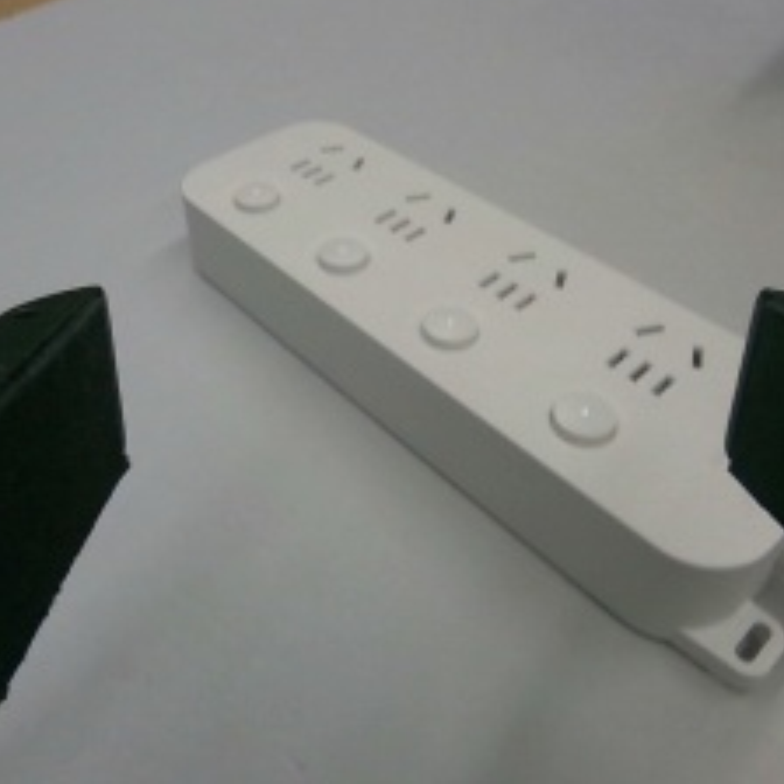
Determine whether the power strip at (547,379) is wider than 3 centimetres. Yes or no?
Yes
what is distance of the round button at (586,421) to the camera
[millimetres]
Close to 170 millimetres.
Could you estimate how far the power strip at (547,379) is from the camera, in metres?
Looks like 0.182 metres.
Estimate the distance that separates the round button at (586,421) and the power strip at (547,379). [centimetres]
My estimate is 1.6 centimetres.
